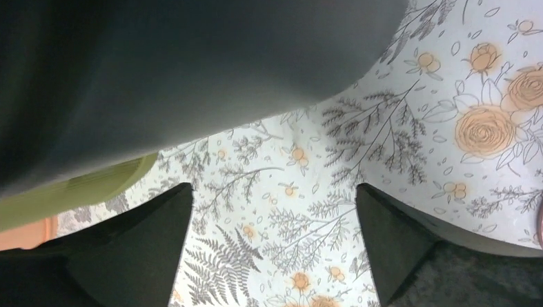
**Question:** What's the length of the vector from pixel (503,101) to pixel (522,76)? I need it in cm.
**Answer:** Approx. 2.0 cm

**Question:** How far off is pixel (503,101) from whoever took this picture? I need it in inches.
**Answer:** Approx. 8.6 in

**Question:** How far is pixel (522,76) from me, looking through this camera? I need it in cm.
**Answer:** Approx. 21.0 cm

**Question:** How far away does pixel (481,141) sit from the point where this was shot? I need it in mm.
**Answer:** Approx. 230 mm

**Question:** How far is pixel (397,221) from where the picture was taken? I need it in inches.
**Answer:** Approx. 3.9 in

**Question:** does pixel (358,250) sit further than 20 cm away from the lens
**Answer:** Yep

